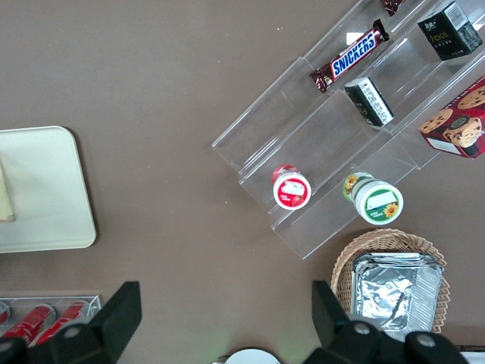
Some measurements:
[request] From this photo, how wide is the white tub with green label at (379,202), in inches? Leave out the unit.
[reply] 1.9
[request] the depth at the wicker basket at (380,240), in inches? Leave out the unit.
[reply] 23.9
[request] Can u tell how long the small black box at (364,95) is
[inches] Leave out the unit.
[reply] 3.0
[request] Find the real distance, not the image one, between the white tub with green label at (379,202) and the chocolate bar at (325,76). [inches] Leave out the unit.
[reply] 9.0
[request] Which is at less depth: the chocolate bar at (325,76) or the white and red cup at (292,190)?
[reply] white and red cup
